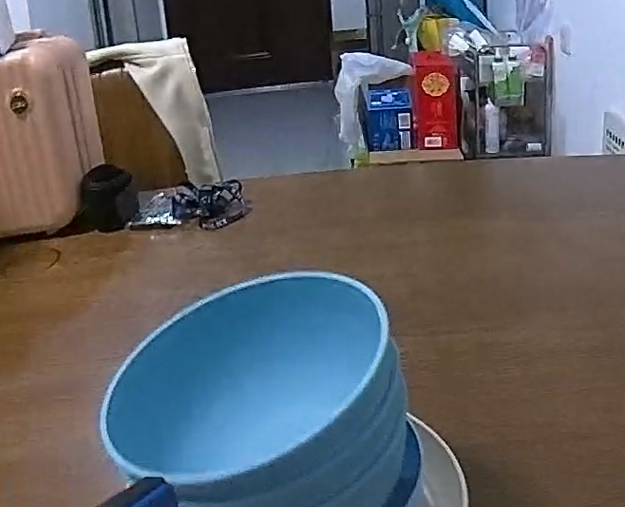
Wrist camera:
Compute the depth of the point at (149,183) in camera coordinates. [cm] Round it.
110 cm
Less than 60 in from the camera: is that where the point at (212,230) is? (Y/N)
Y
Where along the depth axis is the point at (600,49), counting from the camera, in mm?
1750 mm
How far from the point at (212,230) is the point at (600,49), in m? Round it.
1.39 m
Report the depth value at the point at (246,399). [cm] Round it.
39 cm
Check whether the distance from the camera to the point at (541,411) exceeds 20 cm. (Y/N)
Y
